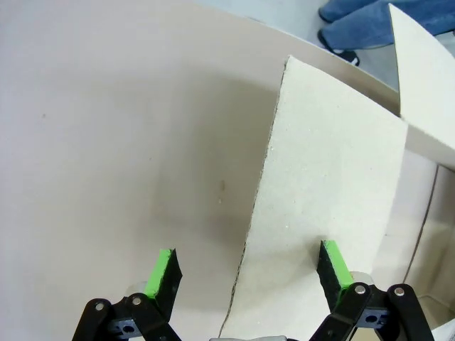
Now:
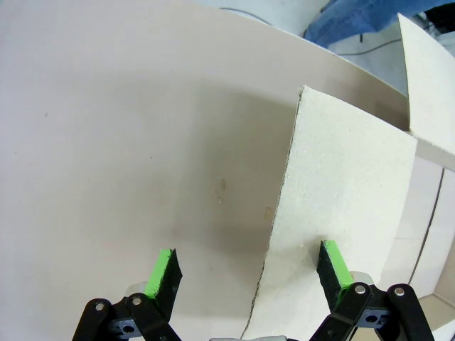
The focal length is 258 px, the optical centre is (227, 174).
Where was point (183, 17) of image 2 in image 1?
[182, 18]
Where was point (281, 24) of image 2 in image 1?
[275, 23]
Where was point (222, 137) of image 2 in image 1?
[221, 138]
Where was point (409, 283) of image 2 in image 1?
[404, 280]
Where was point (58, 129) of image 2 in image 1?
[57, 130]
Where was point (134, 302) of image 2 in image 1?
on the gripper
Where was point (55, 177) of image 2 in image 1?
[54, 179]
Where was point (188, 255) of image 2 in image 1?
[188, 255]
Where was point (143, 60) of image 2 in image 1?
[143, 61]
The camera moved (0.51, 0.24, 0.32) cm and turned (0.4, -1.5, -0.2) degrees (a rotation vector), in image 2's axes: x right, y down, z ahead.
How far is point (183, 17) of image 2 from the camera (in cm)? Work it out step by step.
Same point in image 1: (182, 18)
Lens distortion: too large to triangulate
Estimated depth ≈ 22.0 cm
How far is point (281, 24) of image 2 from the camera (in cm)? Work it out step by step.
Same point in image 1: (275, 23)
Lens distortion: too large to triangulate
Estimated depth ≈ 110.9 cm
